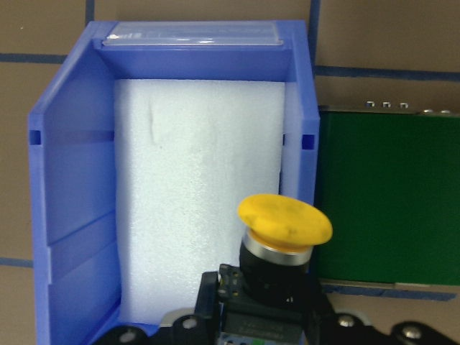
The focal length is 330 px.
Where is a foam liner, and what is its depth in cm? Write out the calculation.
Location: (198, 143)
Opposite edges: (199, 80), (199, 278)
Size in the image = 278 - 80 = 198 px
Actual size ≈ 20.3 cm
Depth = focal length * actual size / size in the image = 330 * 20.3 / 198 = 33.8 cm
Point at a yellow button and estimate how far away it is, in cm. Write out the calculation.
Location: (283, 223)
Opposite edges: (238, 208), (329, 238)
Size in the image = sqrt((329 - 238)^2 + (238 - 208)^2) = 96 px
Actual size ≈ 3.9 cm
Depth = focal length * actual size / size in the image = 330 * 3.9 / 96 = 13.4 cm
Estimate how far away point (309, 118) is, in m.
0.222
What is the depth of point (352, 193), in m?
0.292
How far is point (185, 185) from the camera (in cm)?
34.1
